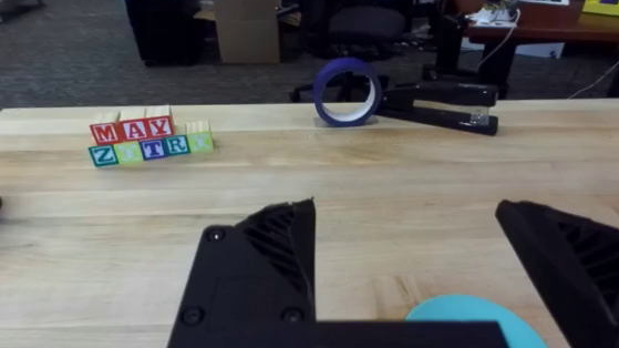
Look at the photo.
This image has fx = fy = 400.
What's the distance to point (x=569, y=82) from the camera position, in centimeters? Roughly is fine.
Point (x=569, y=82) sits about 276 centimeters away.
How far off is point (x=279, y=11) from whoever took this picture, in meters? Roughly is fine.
Around 3.06 meters.
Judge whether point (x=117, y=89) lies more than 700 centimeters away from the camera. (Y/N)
N
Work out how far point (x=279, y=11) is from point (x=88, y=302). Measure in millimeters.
3020 millimeters
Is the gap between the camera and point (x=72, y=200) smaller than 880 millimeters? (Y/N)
Y
